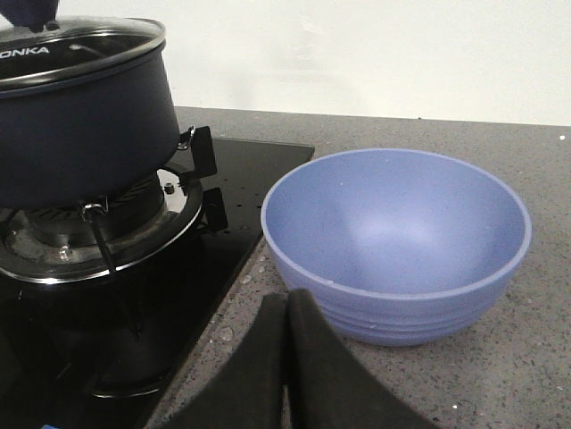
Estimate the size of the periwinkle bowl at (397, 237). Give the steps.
True size ≈ 12.9 cm
Opposite edges: (268, 247), (529, 247)
Size in pixels = 529 − 268 = 261 px
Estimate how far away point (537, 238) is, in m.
0.332
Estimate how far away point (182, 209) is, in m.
0.376
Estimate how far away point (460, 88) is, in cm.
51.2
